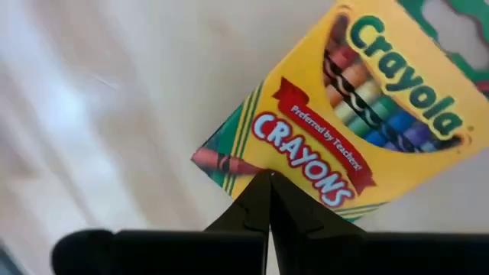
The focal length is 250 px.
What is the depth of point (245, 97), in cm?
10.0
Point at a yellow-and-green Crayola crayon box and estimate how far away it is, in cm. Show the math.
Location: (362, 115)
Edges: (285, 58), (417, 184)
Apparent size = √((417 - 285)² + (184 - 58)²) = 182 px
Actual size ≈ 6.8 cm
Depth = focal length · actual size / apparent size = 250 · 6.8 / 182 = 9.3 cm
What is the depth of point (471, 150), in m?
0.08
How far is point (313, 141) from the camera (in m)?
0.09
